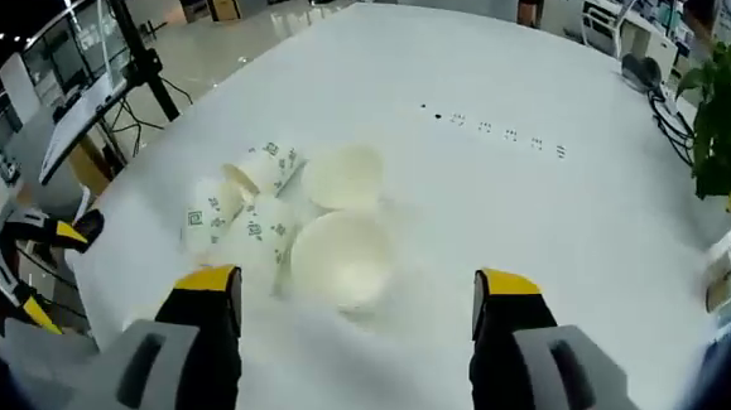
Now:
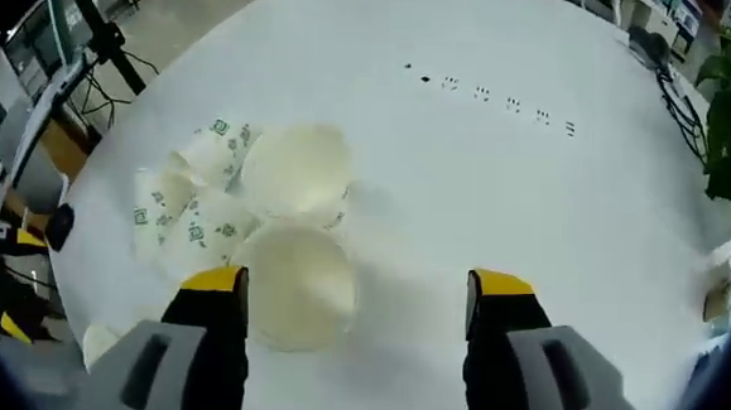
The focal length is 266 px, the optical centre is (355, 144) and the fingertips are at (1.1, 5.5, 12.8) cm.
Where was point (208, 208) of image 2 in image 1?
[264, 210]
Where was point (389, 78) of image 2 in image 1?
[407, 115]
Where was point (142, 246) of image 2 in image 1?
[193, 244]
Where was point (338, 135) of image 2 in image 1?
[374, 153]
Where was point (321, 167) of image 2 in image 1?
[363, 176]
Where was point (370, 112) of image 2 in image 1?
[392, 143]
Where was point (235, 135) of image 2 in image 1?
[284, 156]
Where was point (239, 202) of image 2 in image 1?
[289, 207]
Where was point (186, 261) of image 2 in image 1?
[243, 254]
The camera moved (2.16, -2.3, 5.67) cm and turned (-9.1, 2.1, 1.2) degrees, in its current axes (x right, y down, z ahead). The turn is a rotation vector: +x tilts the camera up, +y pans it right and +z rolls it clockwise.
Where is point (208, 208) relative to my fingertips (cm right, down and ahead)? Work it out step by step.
In image 1: (264, 210)
Lens distortion: too large to triangulate
Depth: about 17.9 cm
Right of the camera: about -11.4 cm
Down from the camera: about 5.0 cm
Offset = (right, down, depth) - fingertips = (-11.4, 5.0, 17.9) - (1.1, 5.5, 12.8) = (-12.5, -0.5, 5.1) cm
Is that point where the fingertips would close? no
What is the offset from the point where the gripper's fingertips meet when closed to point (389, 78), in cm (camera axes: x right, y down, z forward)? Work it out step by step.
In image 1: (407, 115)
Lens distortion: small
Corrected for the turn = (407, 115) rotated by (9.1, -2.1, -1.2) degrees = (397, 70)
Disparity in x = 397 - 389 = 8 px, too small to triangulate
Depth: about 32.7 cm
Right of the camera: about 4.2 cm
Down from the camera: about -8.3 cm
Offset = (right, down, depth) - fingertips = (4.2, -8.3, 32.7) - (1.1, 5.5, 12.8) = (3.1, -13.8, 19.9) cm
Is that point where the fingertips would close? no
